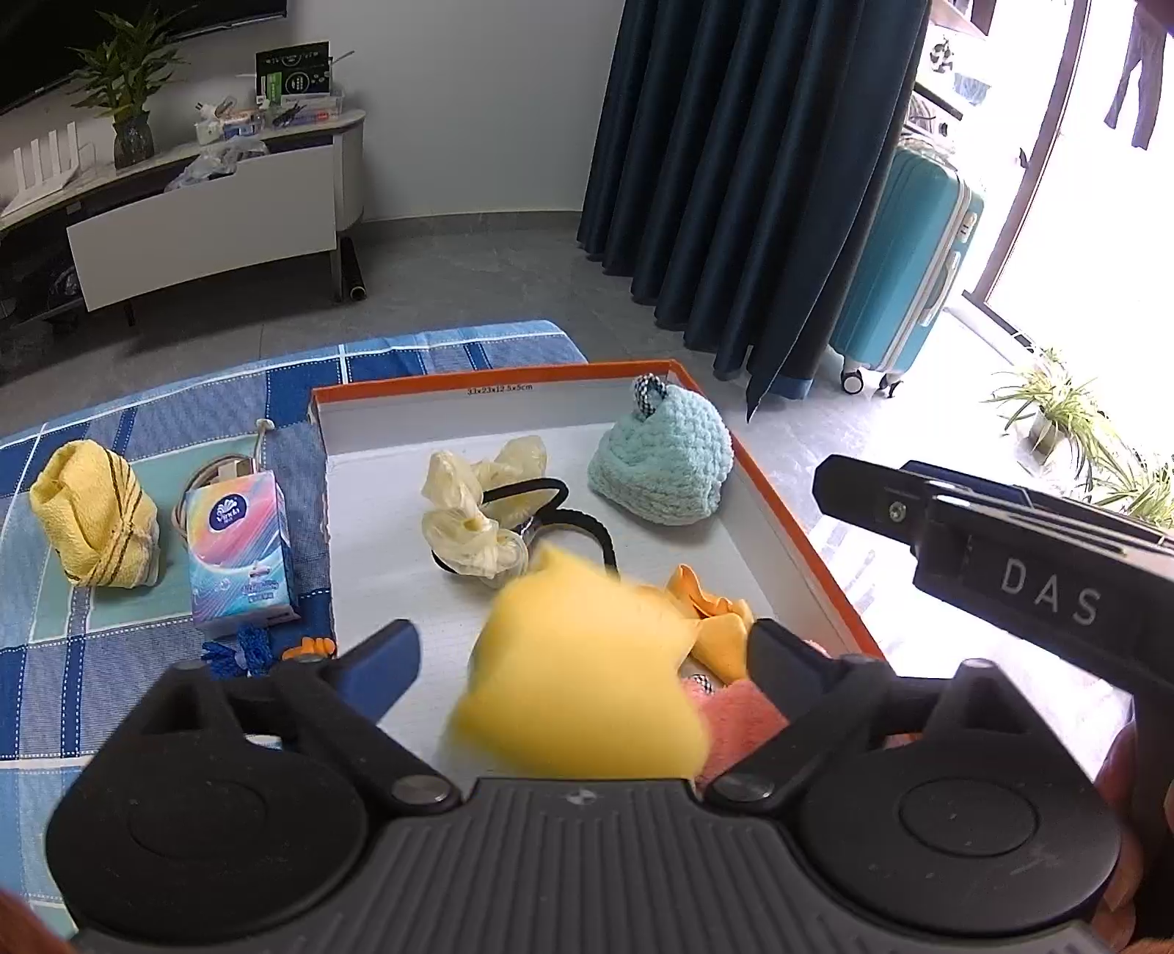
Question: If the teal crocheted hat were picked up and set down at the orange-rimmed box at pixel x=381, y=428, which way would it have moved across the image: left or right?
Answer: left

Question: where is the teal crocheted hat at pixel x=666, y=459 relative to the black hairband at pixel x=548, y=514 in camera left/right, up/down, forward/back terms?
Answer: right by 5.9 cm, up by 2.8 cm, back by 1.7 cm

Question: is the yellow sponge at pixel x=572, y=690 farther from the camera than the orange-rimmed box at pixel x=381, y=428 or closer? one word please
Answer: closer

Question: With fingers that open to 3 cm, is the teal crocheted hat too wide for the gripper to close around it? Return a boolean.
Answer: true

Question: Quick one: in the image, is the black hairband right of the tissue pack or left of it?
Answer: right

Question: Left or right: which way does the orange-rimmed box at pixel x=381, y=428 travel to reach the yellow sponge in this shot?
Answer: right

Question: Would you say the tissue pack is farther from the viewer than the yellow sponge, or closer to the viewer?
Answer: farther

